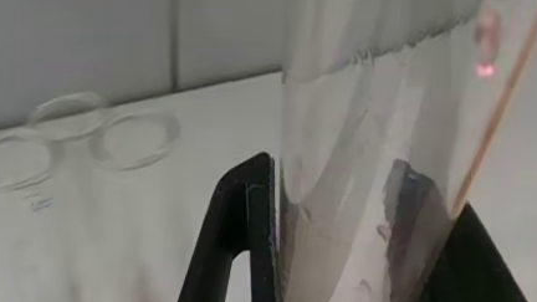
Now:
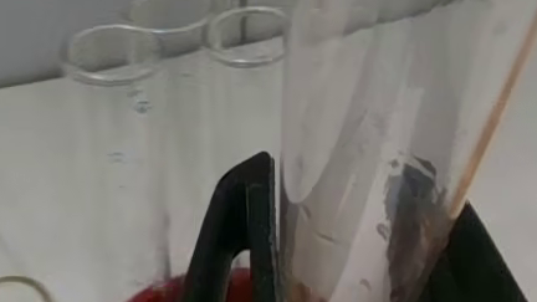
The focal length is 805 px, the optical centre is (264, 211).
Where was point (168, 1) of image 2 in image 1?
[102, 60]
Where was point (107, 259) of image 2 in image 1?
out of view
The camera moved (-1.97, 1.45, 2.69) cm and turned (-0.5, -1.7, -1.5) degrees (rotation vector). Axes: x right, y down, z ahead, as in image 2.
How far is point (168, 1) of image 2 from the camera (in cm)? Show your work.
Same point in image 1: (102, 60)
Lens distortion: small
Corrected for the turn = (102, 60) rotated by (0.5, 1.7, 1.5) degrees = (131, 50)
Shift in y = 50 − 1 = 49 px
Pixels from centre = 50 − 211 = -161 px
Depth = (focal length × move down − pixels from centre × move ahead) ÷ shift = (805 × 1.45 − (-161) × 2.69) ÷ 49 = (1167.25 − (-433.09)) ÷ 49 = 1600.34 ÷ 49 = 32.7 cm
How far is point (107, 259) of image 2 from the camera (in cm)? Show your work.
Same point in image 1: out of view, so can't triangulate
Depth by eye ≈ 31.1 cm
